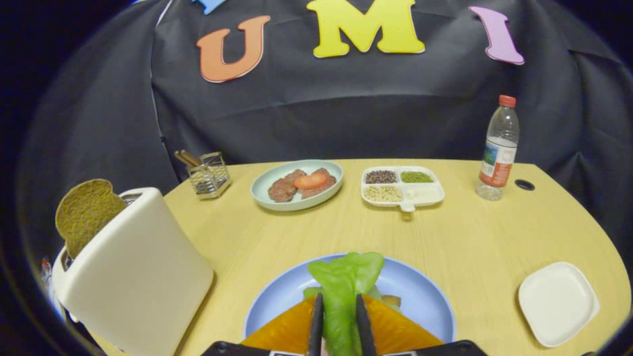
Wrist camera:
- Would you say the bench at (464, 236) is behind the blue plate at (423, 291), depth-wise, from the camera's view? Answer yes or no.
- yes
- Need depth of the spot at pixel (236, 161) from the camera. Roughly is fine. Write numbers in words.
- eighty-four centimetres
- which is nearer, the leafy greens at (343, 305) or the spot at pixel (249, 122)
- the leafy greens at (343, 305)
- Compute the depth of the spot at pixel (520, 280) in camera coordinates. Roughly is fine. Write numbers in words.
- fifteen centimetres
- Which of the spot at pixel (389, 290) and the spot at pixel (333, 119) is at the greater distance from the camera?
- the spot at pixel (333, 119)
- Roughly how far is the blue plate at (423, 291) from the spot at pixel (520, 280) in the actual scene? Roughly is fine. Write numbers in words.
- fourteen centimetres
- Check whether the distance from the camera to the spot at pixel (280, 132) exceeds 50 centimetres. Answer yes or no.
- yes
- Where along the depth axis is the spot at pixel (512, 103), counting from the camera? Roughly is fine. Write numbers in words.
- twenty-four centimetres
